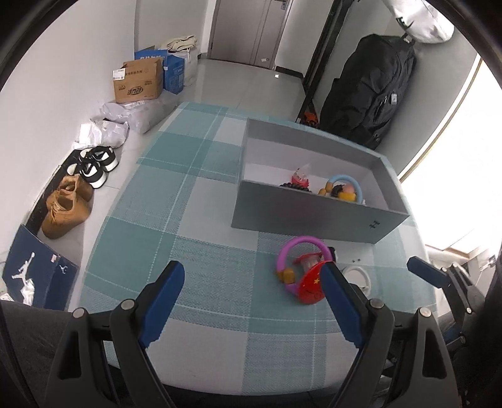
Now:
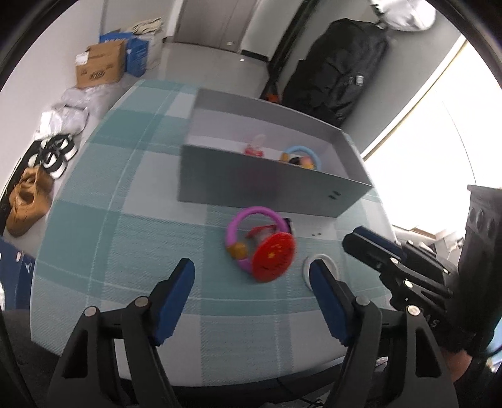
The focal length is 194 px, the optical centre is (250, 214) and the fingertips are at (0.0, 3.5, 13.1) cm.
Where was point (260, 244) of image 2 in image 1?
[307, 271]
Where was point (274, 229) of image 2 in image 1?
[320, 256]
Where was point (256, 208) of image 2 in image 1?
[304, 238]
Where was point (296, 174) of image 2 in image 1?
[340, 207]
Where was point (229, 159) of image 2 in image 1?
[282, 195]
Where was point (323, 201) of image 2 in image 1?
[363, 229]
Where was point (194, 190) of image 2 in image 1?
[248, 218]
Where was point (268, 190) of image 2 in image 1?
[315, 220]
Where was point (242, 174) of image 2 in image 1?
[293, 206]
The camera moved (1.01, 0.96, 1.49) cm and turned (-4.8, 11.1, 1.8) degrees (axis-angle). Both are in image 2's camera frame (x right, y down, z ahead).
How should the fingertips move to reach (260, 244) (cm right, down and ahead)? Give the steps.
Match in image 1: (307, 271)
Lens distortion: small
Corrected for the turn = (307, 271) rotated by (4.8, -11.1, -1.8) degrees = (269, 251)
Shift in x = 269 - 260 = 9 px, too small to triangulate
Depth by eye ≈ 13.2 cm
Right of the camera = (x - centre x) * depth / focal length = (260 - 250) * 13.2 / 194 = 0.7 cm
Down from the camera = (y - centre y) * depth / focal length = (244 - 214) * 13.2 / 194 = 2.0 cm
Offset = (right, down, depth) - fingertips = (0.7, 2.0, 13.2) - (0.0, 3.5, 13.1) = (0.7, -1.5, 0.1) cm
Would the fingertips close on that exact spot? maybe
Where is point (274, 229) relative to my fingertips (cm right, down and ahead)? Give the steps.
Match in image 1: (320, 256)
Lens distortion: small
Corrected for the turn = (320, 256) rotated by (4.8, -11.1, -1.8) degrees = (280, 236)
Shift in y = 236 - 229 = 7 px, too small to triangulate
Depth by eye ≈ 15.9 cm
Right of the camera = (x - centre x) * depth / focal length = (274 - 250) * 15.9 / 194 = 2.0 cm
Down from the camera = (y - centre y) * depth / focal length = (229 - 214) * 15.9 / 194 = 1.2 cm
Offset = (right, down, depth) - fingertips = (2.0, 1.2, 15.9) - (0.0, 3.5, 13.1) = (2.0, -2.3, 2.8) cm
Would the fingertips close on that exact spot? no
